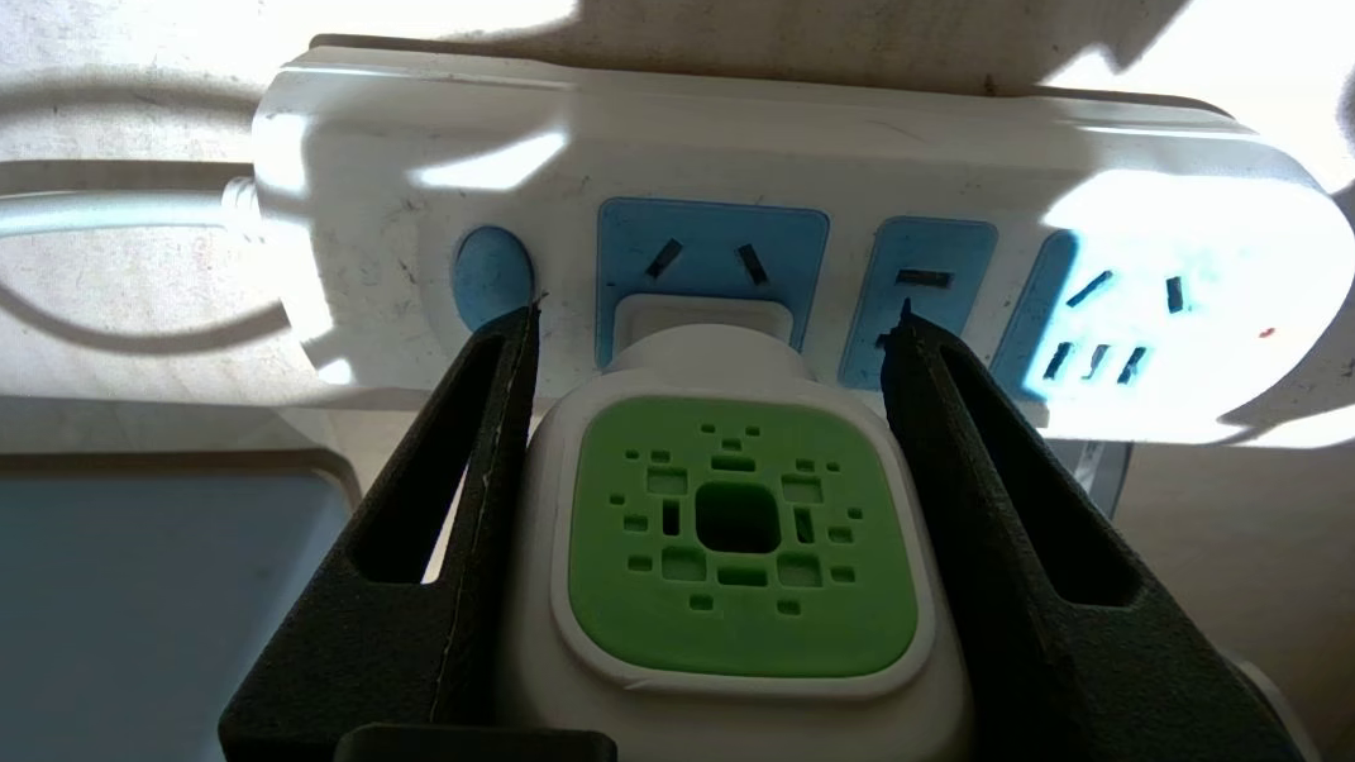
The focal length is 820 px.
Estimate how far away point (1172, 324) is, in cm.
14.7
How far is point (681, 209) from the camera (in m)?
0.12
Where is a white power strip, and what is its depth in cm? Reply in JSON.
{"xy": [1129, 247], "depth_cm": 13.7}
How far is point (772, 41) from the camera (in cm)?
14.5
